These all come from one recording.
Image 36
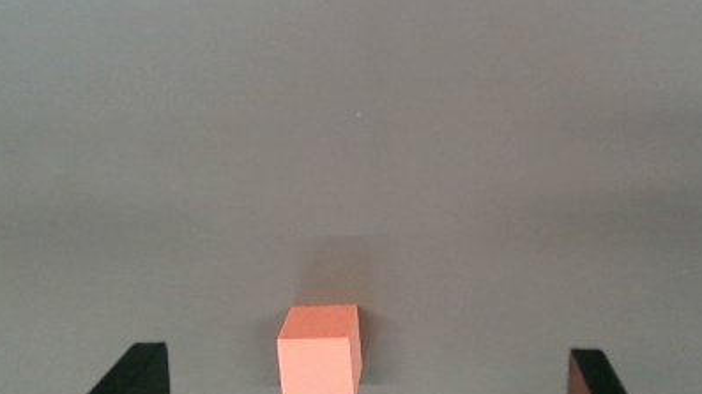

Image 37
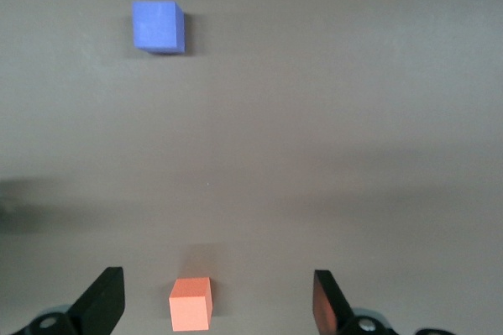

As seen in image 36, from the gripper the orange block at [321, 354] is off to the left.
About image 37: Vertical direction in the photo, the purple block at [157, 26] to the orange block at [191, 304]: down.
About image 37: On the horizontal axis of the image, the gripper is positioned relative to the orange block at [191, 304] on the right.
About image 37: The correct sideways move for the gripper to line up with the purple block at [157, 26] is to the left.
